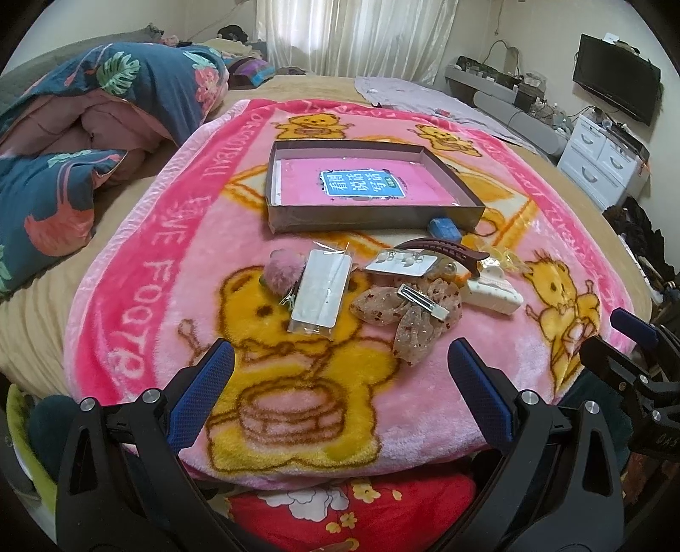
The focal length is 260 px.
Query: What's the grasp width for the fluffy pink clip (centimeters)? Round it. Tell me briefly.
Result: Something like 3 cm.
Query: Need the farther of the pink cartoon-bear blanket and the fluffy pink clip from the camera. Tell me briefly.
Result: Probably the fluffy pink clip.
